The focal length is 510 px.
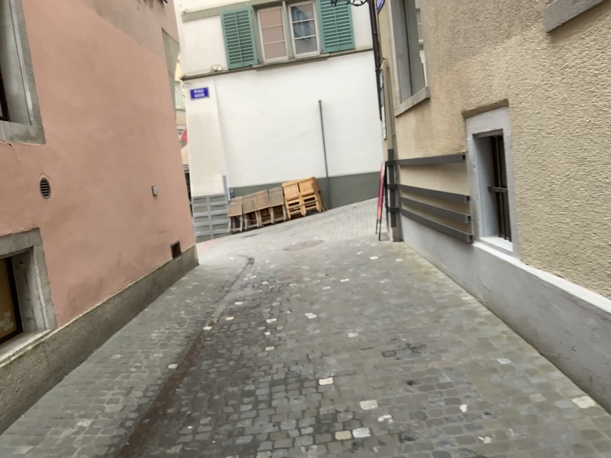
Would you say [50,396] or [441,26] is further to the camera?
[441,26]

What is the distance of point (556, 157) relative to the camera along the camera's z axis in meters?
2.86

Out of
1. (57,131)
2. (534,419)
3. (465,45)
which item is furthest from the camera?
(57,131)

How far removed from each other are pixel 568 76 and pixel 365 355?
224 centimetres

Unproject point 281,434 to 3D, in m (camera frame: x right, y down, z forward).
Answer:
(-0.10, 1.13, 2.82)

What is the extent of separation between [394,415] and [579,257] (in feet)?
4.27

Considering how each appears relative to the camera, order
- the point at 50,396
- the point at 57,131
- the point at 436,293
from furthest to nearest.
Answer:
1. the point at 436,293
2. the point at 57,131
3. the point at 50,396

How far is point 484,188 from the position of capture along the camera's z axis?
169 inches

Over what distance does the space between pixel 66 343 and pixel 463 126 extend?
3.77 m

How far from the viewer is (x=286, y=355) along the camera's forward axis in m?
4.00

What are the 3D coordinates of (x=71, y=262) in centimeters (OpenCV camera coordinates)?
(-198, 29, 444)

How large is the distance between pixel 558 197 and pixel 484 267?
135cm

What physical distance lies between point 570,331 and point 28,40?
4.36 meters

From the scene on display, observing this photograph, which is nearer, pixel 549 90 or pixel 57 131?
pixel 549 90

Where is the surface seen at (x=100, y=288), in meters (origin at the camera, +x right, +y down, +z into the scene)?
(-1.91, 0.57, 4.89)

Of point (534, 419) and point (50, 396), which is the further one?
point (50, 396)

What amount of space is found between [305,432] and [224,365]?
4.41 feet

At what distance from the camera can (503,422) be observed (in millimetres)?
2609

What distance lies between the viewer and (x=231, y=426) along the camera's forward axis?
3.00 metres

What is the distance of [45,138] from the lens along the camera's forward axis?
416 centimetres

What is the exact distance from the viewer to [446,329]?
397 centimetres

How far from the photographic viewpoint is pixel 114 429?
3.16m

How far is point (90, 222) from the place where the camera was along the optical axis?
193 inches
